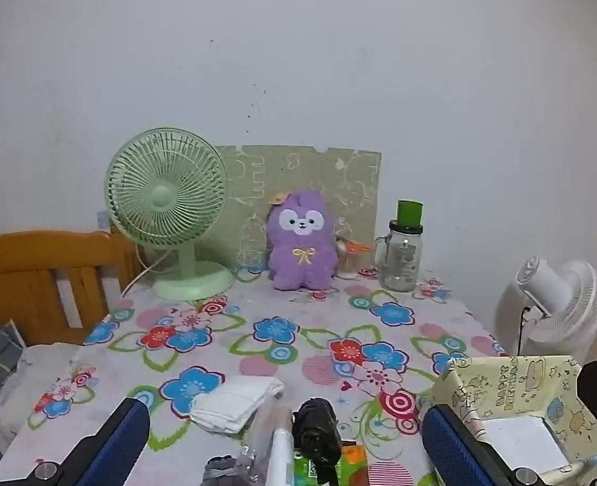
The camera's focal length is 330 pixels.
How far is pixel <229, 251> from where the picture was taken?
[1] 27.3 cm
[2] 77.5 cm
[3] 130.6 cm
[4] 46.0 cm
2
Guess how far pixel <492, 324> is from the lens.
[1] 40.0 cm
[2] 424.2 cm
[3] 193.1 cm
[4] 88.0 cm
4
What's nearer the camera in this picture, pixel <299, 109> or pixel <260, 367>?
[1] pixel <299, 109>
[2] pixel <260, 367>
2
